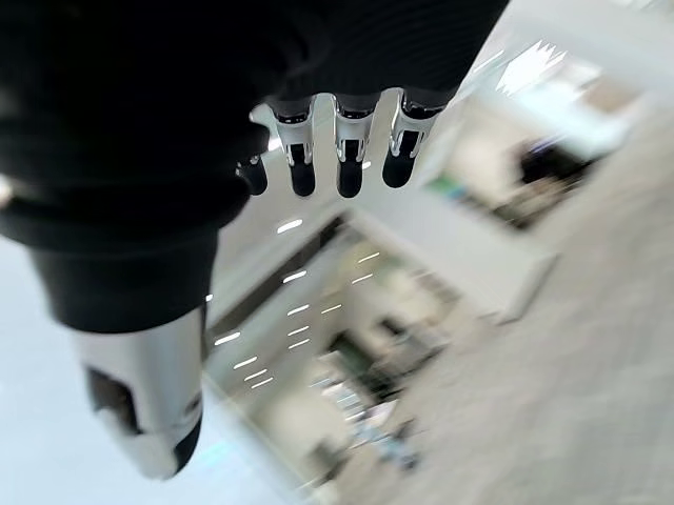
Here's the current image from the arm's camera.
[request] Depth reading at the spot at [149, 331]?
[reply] 7.1 cm
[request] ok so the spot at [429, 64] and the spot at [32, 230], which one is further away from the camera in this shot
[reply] the spot at [429, 64]
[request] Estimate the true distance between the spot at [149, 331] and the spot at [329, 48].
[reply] 6.7 cm
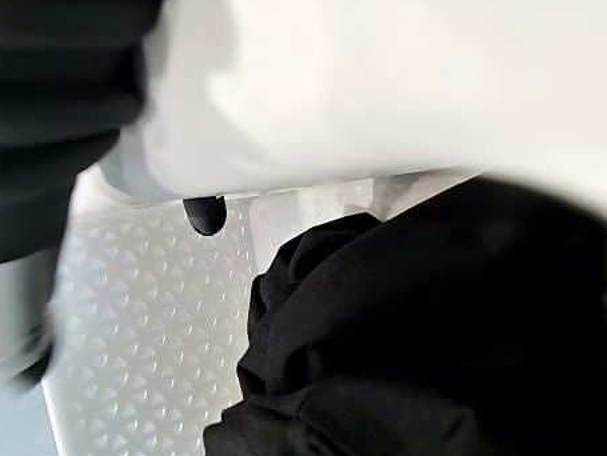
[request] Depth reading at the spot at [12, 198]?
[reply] 8.2 cm
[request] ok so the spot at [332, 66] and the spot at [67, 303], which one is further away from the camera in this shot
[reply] the spot at [67, 303]
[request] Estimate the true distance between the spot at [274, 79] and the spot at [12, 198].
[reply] 5.9 cm
